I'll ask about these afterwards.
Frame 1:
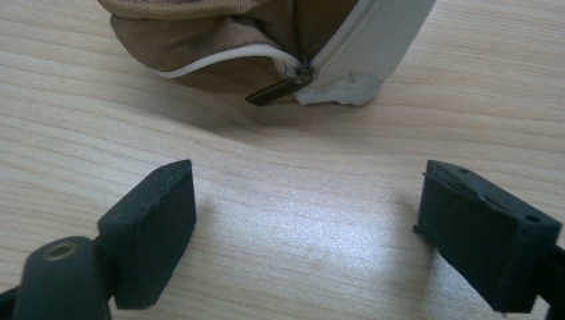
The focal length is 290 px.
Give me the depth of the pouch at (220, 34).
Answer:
95 millimeters, roughly.
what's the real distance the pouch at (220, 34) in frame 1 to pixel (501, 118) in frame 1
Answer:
I get 120 millimeters.
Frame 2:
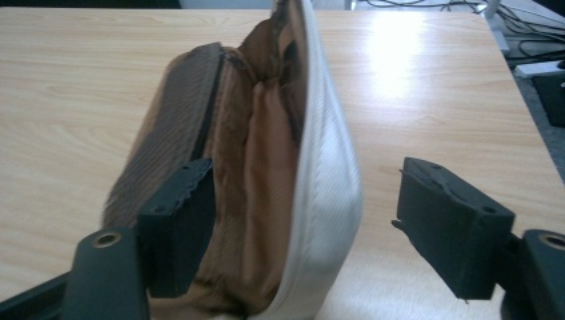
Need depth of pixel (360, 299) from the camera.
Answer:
155 millimeters from the camera.
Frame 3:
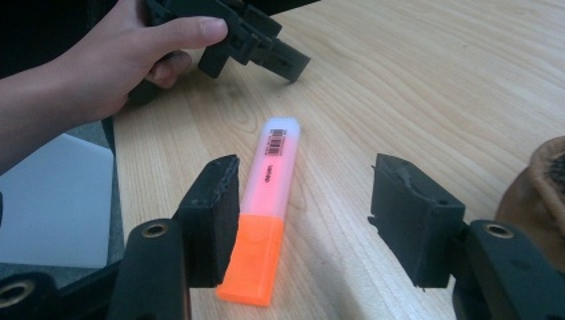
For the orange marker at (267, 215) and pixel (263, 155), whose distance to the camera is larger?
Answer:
Pixel (263, 155) is further away.
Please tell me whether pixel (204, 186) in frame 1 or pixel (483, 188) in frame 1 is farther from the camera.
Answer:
My answer is pixel (204, 186) in frame 1.
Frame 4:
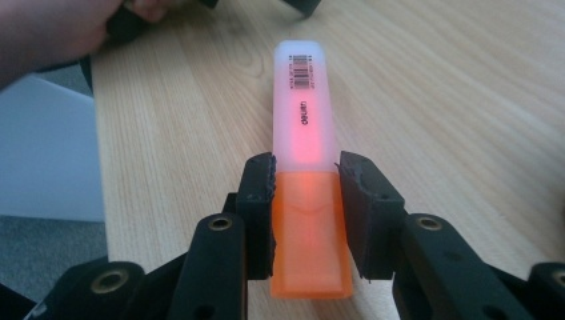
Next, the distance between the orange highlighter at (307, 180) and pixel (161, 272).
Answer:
The distance is about 50 millimeters.
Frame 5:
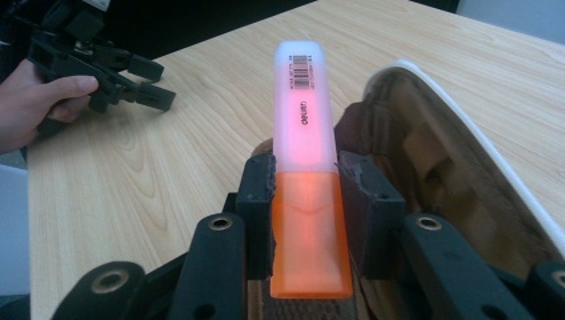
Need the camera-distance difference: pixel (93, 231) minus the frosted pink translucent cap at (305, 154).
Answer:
131 millimeters more distance.
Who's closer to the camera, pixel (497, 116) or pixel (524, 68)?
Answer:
Pixel (497, 116) is the nearer one.
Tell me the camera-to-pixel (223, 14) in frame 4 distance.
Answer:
The depth is 222 millimeters.
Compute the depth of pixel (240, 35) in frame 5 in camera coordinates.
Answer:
Roughly 469 millimeters.
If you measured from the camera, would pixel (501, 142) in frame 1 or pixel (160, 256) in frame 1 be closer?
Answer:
Pixel (160, 256) in frame 1, it seems.
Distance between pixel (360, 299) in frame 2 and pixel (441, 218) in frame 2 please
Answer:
Best guess: 98 millimeters.
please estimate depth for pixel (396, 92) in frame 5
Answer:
Pixel (396, 92) in frame 5 sits about 177 millimeters away.
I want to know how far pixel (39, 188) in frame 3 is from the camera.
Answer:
About 826 millimeters from the camera.
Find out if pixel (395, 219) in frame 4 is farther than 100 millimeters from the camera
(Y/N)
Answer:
N
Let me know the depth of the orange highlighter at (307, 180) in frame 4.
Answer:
It's 94 millimeters away.
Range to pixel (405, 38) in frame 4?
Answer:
182 millimeters, roughly.
